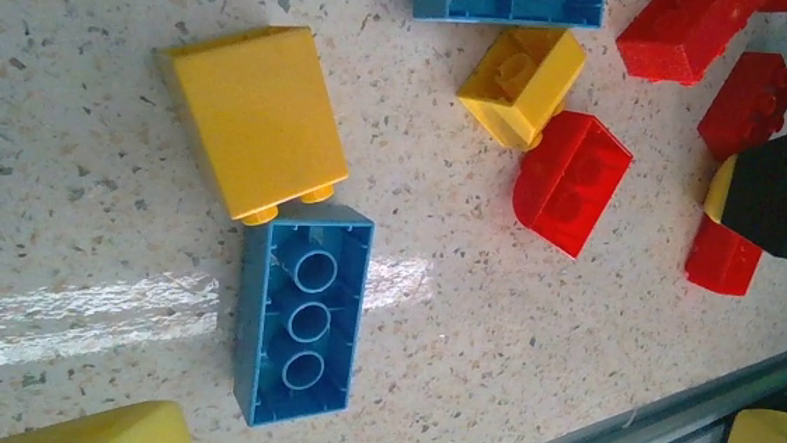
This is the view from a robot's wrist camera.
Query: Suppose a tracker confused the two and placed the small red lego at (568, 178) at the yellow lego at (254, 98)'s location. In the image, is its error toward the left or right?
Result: left
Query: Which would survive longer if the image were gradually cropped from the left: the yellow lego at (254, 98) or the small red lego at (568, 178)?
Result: the small red lego
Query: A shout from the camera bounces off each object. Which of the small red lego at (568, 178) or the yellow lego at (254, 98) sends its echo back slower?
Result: the small red lego
